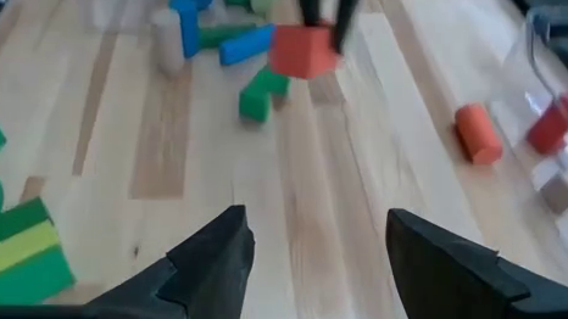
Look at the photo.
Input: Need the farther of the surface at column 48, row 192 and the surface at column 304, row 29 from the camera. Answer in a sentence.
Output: The surface at column 48, row 192 is farther.
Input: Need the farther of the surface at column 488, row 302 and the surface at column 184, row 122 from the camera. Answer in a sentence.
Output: The surface at column 184, row 122 is farther.
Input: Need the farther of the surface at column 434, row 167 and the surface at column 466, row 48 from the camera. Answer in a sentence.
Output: The surface at column 466, row 48 is farther.
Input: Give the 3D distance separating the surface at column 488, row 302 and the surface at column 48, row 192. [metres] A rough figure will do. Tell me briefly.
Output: About 0.36 meters apart.
